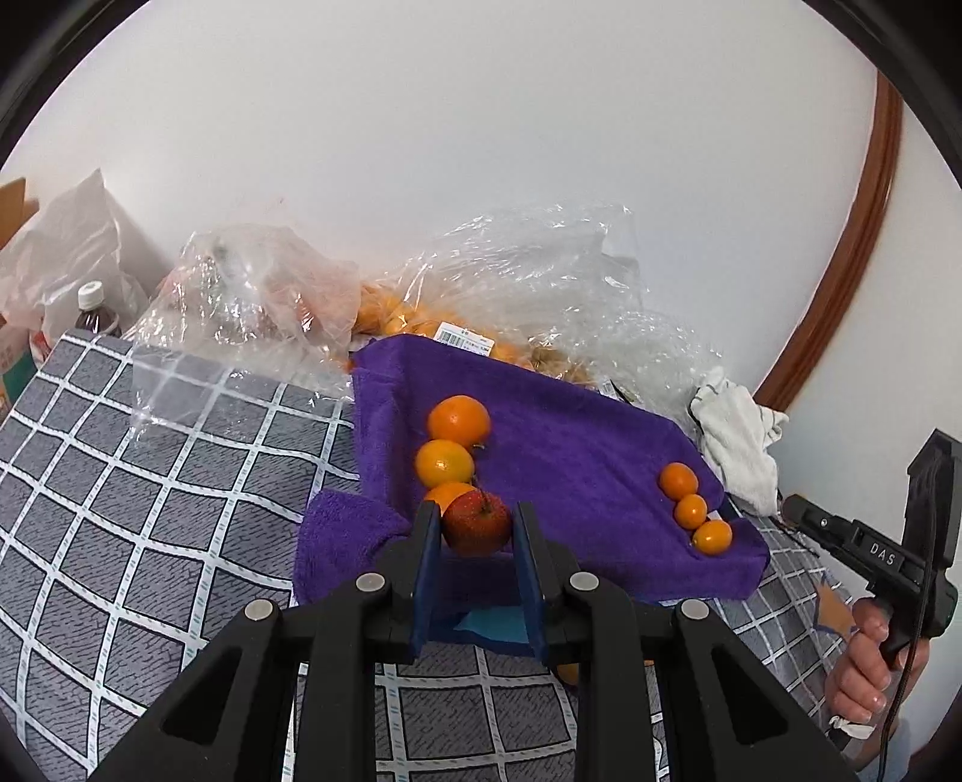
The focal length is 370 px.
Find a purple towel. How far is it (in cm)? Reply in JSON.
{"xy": [582, 455], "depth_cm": 32.4}
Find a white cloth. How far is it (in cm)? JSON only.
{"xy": [739, 427], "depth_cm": 39.7}
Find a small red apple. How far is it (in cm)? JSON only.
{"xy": [475, 522], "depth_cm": 11.0}
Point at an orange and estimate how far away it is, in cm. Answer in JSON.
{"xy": [442, 460], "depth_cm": 20.8}
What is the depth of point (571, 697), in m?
0.142
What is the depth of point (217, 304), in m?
0.218
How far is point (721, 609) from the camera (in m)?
0.223
